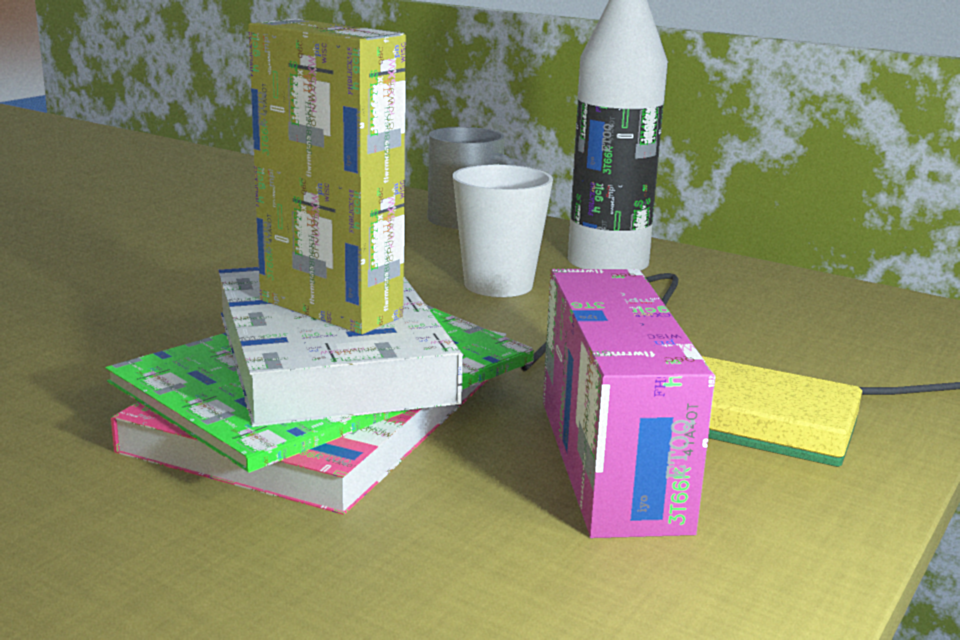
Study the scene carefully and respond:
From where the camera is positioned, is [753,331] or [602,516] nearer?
[602,516]

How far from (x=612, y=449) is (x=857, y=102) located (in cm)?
86.7

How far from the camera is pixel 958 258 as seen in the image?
1299 mm

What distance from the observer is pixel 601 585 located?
22.53 inches

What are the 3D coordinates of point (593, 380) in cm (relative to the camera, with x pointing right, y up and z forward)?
(6.0, -3.2, 60.1)

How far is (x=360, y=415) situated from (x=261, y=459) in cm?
7.0

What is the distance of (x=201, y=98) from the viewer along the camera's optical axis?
1.89 meters

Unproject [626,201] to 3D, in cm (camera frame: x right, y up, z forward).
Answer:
(13.0, 10.5, 100.1)

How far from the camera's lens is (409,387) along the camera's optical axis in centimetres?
67.2

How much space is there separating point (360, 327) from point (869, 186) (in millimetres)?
847

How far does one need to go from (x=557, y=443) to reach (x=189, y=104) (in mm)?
1383

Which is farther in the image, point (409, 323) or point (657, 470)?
point (409, 323)

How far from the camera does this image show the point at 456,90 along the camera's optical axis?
63.21 inches

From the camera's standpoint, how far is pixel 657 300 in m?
0.68

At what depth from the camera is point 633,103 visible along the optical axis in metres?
0.97

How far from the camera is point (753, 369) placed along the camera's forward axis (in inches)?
30.29

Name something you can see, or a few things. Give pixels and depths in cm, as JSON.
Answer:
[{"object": "box", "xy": [626, 403], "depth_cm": 58.4}, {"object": "cup", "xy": [500, 226], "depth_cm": 92.7}]
